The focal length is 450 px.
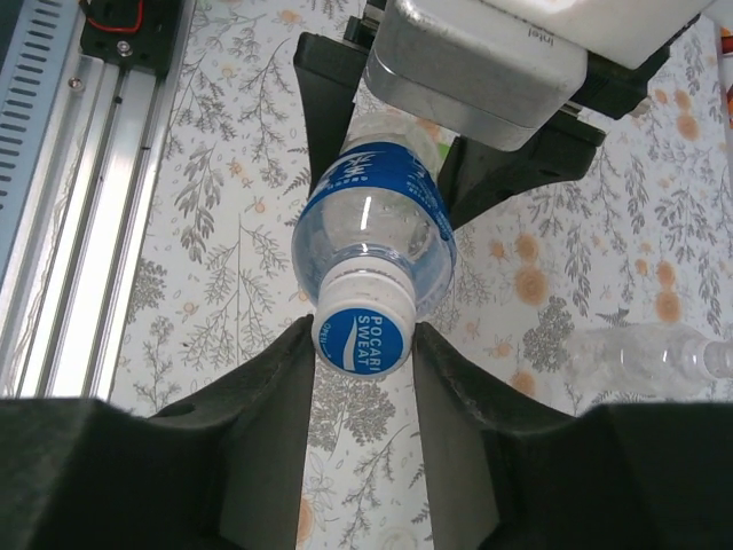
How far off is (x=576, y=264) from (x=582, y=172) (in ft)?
1.27

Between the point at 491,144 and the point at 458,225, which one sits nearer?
the point at 491,144

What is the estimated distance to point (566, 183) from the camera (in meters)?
0.52

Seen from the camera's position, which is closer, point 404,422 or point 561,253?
point 404,422

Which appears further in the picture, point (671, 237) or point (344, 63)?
point (671, 237)

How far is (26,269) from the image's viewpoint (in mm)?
344

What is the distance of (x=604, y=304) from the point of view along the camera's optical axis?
507 mm

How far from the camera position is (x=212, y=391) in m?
0.09

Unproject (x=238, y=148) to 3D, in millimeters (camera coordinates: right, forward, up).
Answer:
(-120, 414, 115)

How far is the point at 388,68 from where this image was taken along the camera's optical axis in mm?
92

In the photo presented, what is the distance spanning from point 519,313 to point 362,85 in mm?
287

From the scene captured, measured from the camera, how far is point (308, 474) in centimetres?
37.6

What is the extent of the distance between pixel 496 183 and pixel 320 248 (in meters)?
0.08

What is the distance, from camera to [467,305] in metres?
0.45

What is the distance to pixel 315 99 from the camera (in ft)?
0.53

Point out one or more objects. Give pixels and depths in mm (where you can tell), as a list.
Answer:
- small white round screw cap (364, 324): 126 mm
- plain clear plastic bottle (641, 355)

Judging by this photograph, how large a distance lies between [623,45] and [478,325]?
0.38 m

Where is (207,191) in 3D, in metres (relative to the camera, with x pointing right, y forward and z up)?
(-0.142, 0.397, 0.072)
